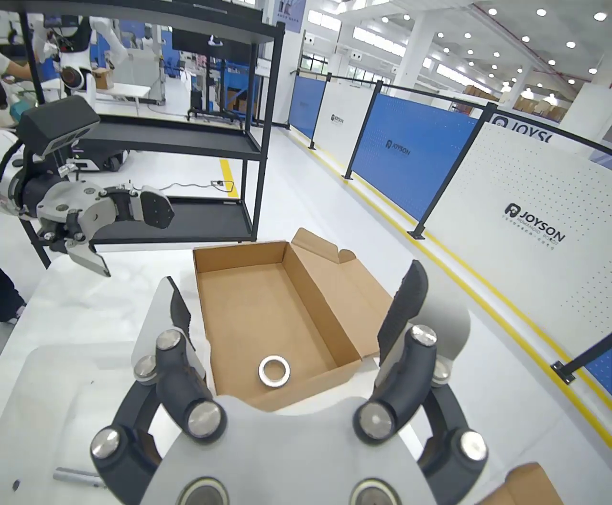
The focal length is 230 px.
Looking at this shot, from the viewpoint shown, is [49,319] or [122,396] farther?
[49,319]

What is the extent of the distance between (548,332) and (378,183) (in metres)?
1.65

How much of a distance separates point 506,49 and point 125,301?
5.37 m

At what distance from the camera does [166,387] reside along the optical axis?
0.224ft

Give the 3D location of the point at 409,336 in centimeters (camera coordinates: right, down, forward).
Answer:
(3.8, 2.8, 8.0)

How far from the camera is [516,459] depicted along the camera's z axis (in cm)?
79.7

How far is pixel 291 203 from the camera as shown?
1.92m

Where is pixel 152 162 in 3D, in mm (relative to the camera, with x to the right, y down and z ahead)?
(-1295, -807, 1989)

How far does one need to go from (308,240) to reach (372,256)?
111.5cm

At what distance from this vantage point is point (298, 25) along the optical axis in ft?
11.13

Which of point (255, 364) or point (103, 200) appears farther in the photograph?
point (255, 364)

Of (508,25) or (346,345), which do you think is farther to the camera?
(508,25)

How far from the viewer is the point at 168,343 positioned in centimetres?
7.9

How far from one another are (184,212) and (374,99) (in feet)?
7.51

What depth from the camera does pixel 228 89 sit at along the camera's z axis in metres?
3.36

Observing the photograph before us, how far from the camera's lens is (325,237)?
164.6 centimetres

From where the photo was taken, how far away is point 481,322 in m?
1.32

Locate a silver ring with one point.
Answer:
(274, 369)
